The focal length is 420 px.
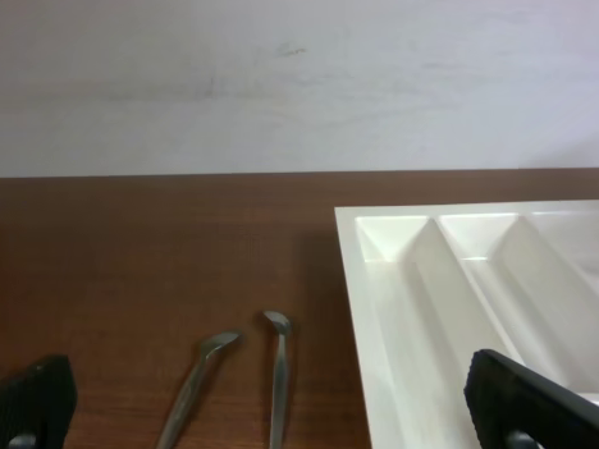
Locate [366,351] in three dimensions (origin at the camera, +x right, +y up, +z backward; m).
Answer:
(0.037, -0.070, -0.233)

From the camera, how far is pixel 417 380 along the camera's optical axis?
29.7 cm

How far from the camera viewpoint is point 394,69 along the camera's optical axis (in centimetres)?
56.2

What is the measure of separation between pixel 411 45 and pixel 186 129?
0.33m

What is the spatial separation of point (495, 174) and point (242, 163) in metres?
0.36

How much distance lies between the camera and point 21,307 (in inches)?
14.71

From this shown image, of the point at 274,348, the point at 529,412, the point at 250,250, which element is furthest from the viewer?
the point at 250,250

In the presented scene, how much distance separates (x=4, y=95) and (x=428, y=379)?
67.6 centimetres

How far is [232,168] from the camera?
25.01 inches

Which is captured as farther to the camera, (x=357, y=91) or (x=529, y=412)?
(x=357, y=91)

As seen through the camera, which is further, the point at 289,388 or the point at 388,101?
the point at 388,101

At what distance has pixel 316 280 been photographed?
1.322 ft

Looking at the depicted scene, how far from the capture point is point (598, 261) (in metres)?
0.41

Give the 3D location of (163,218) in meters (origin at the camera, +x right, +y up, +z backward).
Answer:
(-0.174, 0.008, -0.520)

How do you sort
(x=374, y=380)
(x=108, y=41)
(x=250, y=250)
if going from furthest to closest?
(x=108, y=41) → (x=250, y=250) → (x=374, y=380)

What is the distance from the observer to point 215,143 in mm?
617

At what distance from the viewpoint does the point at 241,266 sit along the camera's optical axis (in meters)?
0.42

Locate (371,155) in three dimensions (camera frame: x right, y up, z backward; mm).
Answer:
(105, 101, -619)

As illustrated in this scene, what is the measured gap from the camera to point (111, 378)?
30.2 cm

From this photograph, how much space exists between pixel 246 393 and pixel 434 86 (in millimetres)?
468

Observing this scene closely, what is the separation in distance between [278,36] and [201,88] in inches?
5.05

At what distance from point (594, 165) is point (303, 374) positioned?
0.56 metres

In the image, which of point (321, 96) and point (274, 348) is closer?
point (274, 348)
